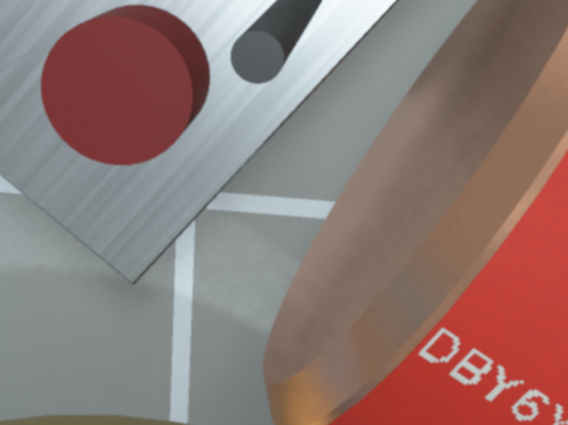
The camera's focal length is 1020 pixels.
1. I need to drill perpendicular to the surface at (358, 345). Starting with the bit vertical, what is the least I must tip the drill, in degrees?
50
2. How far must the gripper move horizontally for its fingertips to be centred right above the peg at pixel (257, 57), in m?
0.032
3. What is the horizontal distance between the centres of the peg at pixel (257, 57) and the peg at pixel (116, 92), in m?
0.030
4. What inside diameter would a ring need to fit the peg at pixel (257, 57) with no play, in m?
0.005
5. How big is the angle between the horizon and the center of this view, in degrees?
71
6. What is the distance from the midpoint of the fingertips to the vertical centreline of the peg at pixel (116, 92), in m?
0.045
